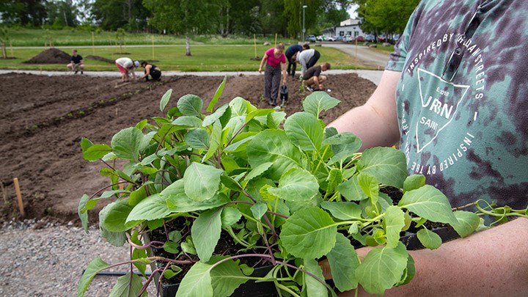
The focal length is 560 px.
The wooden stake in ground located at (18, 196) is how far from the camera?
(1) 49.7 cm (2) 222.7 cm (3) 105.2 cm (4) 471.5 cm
4
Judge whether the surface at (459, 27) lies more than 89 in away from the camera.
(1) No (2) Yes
2
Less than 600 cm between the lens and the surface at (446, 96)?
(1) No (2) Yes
2
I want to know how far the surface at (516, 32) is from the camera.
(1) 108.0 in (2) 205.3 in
1
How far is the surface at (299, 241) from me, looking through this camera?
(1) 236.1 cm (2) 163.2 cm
1
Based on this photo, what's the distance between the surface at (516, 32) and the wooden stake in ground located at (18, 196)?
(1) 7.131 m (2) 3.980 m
2
